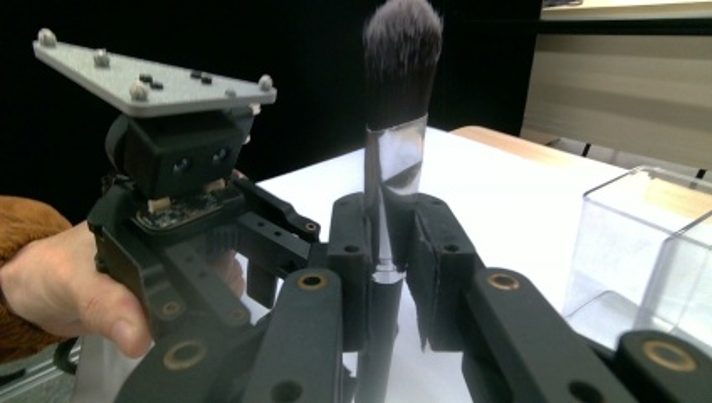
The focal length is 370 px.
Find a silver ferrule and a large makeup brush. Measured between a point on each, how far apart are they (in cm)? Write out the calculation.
Silver ferrule: at (393, 145), depth: about 8.0 cm
Large makeup brush: at (403, 27), depth: about 6.8 cm
Difference across the image: about 2.0 cm
Depth difference = 8.0 - 6.8 = 1.2 cm
Distance = sqrt(difference across the image^2 + depth difference^2) = sqrt(2.0^2 + 1.2^2) = 2.3 cm
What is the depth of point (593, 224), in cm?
19.9
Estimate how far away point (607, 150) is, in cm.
180.0
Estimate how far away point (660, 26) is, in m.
0.856
